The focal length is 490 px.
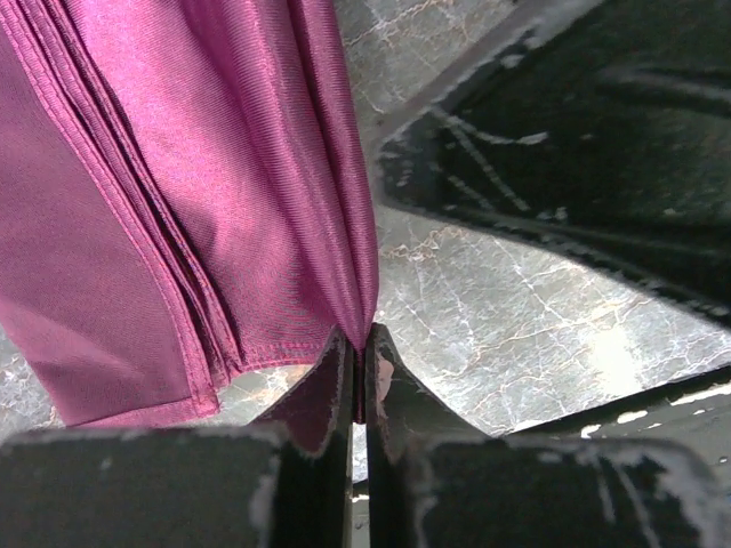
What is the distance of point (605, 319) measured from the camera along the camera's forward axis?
0.18 metres

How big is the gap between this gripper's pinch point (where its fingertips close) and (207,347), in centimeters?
6.6

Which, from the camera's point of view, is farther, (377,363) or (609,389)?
(609,389)

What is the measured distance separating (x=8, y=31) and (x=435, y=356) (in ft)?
0.56

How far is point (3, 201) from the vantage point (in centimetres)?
16.1

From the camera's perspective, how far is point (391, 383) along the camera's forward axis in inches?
3.84

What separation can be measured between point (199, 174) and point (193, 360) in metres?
0.07

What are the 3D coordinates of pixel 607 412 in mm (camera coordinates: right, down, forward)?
(96, 55, 194)

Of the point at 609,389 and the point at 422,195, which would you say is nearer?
the point at 422,195

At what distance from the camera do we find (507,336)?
0.596ft

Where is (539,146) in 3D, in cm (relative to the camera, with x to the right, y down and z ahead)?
(2.0, -1.5, 5.8)

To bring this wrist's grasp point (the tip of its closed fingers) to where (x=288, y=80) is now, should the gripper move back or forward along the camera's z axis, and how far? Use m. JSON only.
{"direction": "back", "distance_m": 0.018}

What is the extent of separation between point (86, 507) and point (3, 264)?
176 millimetres

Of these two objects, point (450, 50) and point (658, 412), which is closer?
point (450, 50)

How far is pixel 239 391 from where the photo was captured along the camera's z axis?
19.9cm

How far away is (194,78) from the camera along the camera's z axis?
14.6 centimetres

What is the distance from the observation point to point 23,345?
7.18 inches

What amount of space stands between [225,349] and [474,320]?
9.2cm

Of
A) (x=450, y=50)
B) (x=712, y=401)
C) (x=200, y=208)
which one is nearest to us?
(x=450, y=50)

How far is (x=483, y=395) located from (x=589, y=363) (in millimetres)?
42

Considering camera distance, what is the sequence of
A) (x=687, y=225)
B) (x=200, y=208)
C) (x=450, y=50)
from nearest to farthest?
1. (x=687, y=225)
2. (x=450, y=50)
3. (x=200, y=208)

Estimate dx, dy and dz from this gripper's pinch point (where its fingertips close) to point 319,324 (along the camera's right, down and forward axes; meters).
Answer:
(-0.015, -0.001, 0.027)

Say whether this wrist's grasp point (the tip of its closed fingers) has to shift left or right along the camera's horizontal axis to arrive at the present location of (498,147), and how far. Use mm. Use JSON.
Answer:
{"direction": "right", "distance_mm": 17}

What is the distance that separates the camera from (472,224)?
0.07 metres

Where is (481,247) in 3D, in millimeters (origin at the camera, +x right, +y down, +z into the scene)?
(39, -9, 167)

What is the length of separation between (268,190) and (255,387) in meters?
0.08

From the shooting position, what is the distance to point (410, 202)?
72 mm
